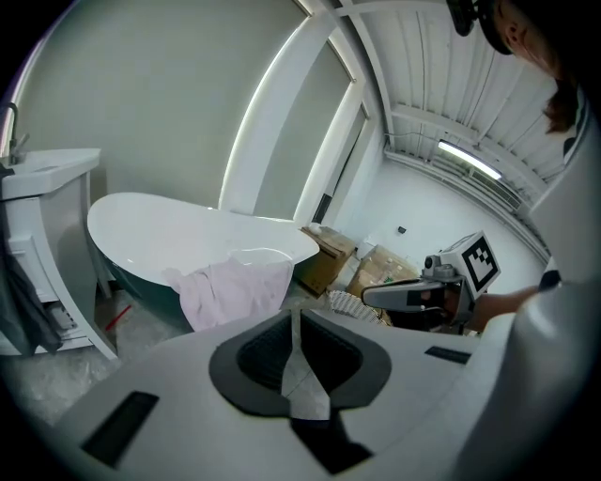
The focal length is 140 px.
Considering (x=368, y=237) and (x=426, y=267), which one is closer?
(x=426, y=267)

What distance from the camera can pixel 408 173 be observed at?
257.8 centimetres

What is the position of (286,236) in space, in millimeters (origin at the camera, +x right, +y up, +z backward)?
(-84, 37, -1234)

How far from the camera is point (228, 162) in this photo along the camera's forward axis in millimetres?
921

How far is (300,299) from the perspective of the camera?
1196 millimetres

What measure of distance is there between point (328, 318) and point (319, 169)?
173.2 cm

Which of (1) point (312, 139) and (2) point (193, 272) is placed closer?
(2) point (193, 272)

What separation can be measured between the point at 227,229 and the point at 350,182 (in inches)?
79.87

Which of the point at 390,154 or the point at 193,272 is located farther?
the point at 390,154

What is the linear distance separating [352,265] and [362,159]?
1851 mm

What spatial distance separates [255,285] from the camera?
13.70 inches

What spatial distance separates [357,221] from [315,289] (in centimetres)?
262.3

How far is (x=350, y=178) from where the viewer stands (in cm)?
213.1

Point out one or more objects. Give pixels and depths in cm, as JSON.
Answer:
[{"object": "cloth", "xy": [229, 292], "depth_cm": 27.5}]

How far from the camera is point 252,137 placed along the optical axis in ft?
2.59

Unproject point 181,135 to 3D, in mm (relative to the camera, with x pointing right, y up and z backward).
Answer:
(-686, 628, -587)

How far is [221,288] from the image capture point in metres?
0.26

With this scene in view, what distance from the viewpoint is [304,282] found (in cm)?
131.5
